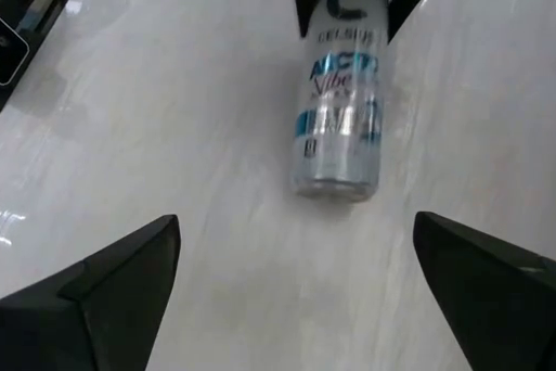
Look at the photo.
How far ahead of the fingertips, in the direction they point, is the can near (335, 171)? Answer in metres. 0.094 m.
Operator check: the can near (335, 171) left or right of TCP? Right.
